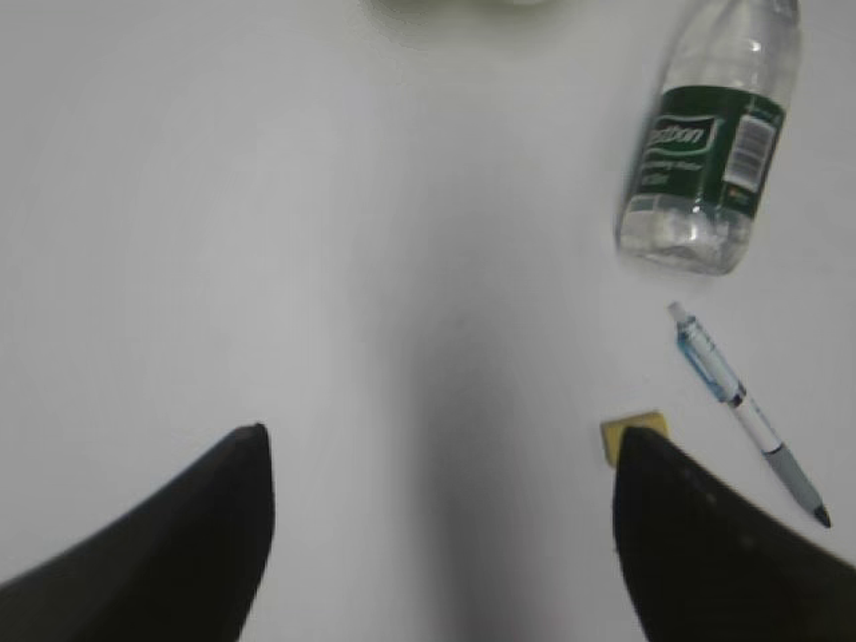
Where should a highlight box go to cover the bottle seen at (712,139), left or right?
(1) right
(2) left
(1)

Which direction, left or right, would you tug the bottle seen at (712,139) to get it farther from the middle of the image?
(1) right
(2) left
(1)

